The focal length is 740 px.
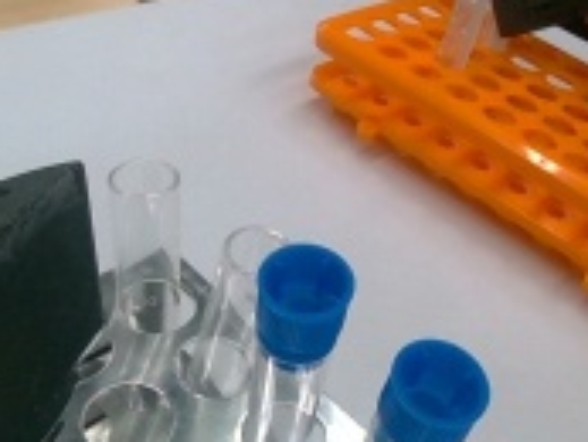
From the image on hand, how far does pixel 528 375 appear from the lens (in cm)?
28.7

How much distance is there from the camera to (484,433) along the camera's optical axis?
263 mm

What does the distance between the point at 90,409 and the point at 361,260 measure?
0.178 m

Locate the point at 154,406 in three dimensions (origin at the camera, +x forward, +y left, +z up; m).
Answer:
(0.166, 0.029, -0.040)

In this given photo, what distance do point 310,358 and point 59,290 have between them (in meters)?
0.057

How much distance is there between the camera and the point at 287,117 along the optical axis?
40.1 centimetres

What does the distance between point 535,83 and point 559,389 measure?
0.169 meters

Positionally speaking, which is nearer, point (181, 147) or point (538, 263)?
point (538, 263)

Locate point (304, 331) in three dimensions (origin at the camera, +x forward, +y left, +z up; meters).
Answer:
(0.123, -0.002, -0.018)

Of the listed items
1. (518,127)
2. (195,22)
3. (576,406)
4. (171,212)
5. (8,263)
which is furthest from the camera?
(195,22)

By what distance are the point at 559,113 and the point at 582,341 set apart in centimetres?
11.6

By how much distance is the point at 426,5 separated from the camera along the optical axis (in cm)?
43.4

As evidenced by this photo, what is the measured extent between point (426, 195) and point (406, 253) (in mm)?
47

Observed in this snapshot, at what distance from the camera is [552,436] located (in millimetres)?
266

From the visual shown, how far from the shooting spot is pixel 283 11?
50.1cm

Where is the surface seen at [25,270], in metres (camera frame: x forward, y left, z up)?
(0.077, 0.026, -0.005)

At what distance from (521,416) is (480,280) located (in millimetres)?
71

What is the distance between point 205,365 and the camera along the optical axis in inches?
6.97

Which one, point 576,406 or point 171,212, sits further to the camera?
point 576,406

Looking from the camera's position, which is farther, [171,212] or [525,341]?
[525,341]

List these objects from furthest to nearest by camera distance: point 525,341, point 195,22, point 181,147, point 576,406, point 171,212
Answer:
point 195,22 > point 181,147 > point 525,341 > point 576,406 > point 171,212

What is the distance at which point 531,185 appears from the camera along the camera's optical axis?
34.4 cm

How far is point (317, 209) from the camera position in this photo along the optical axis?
1.131 feet
